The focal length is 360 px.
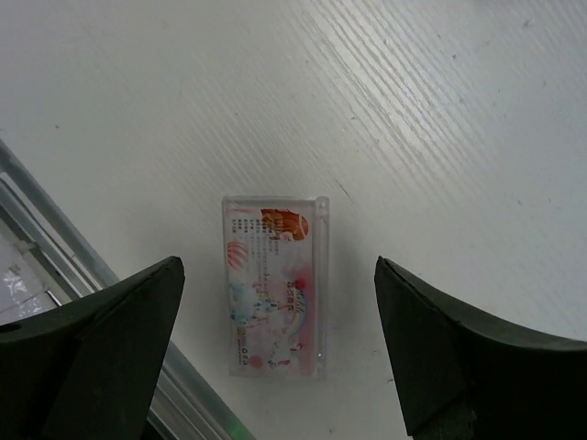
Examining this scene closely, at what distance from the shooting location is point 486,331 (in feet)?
0.25

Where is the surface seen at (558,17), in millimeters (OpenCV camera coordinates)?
(135, -106, 182)

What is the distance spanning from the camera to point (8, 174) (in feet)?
0.77

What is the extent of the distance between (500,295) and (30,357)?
22.8 cm

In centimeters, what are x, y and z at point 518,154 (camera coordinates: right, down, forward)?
(12.5, -3.9, 19.7)

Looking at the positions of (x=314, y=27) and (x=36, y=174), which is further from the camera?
(x=36, y=174)

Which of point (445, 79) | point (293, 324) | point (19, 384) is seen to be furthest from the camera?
point (293, 324)

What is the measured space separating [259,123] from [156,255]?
4.27 inches

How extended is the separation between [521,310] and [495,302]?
16 mm

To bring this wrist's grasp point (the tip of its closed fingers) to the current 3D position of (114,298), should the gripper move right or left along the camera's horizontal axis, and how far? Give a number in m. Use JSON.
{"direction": "left", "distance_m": 0.043}

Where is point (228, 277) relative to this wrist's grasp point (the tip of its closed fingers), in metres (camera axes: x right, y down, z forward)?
(-0.034, 0.015, 0.071)

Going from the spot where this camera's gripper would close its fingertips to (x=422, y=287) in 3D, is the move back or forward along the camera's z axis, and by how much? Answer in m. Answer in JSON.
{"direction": "back", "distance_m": 0.040}

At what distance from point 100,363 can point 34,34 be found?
0.23m

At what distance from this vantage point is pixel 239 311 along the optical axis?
22.4 centimetres

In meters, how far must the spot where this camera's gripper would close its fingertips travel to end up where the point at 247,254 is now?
0.07

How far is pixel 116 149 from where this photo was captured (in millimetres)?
224

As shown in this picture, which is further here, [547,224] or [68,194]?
[68,194]

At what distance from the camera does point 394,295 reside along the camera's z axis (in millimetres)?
123

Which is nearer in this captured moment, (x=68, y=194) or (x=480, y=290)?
(x=480, y=290)

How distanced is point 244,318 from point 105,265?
0.10 metres

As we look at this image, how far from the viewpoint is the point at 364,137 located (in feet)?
0.67

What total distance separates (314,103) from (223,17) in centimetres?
7.0

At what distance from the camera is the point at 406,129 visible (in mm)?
201

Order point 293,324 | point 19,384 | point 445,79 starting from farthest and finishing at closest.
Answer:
point 293,324, point 445,79, point 19,384

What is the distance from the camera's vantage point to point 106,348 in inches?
3.52

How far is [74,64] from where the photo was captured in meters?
0.22

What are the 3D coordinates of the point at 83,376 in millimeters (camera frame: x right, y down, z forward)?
(-47, 34, 79)
